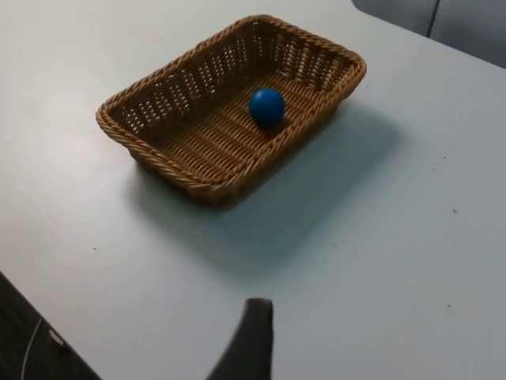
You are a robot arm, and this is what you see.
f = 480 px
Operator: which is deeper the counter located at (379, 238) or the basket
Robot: The basket
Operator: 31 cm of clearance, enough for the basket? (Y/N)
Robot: Y
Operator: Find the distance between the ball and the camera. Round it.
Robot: 57 cm
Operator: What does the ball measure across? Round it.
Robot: 5 cm
